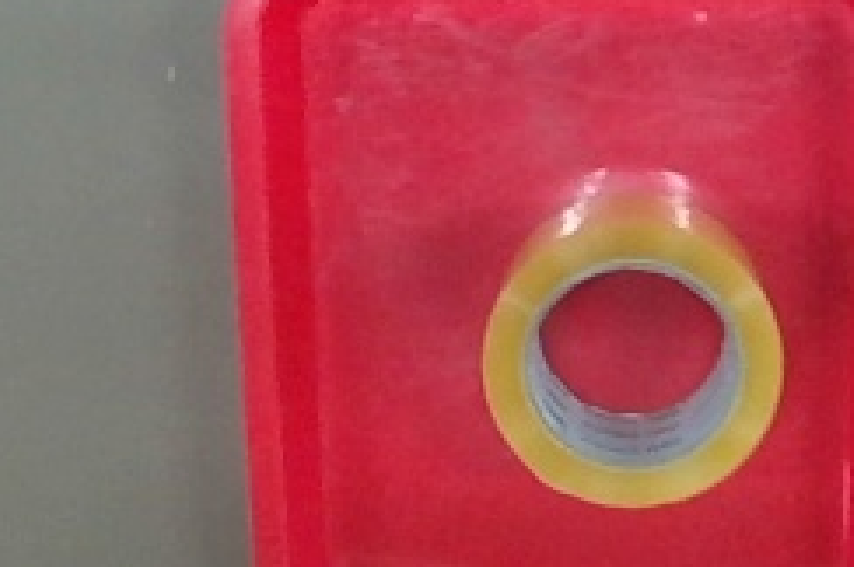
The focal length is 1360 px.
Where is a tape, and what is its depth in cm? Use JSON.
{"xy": [607, 456], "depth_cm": 51.8}
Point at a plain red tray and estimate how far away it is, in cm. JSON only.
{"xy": [428, 89], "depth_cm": 53.7}
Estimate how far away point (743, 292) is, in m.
0.497
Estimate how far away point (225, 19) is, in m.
0.505
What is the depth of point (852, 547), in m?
0.562
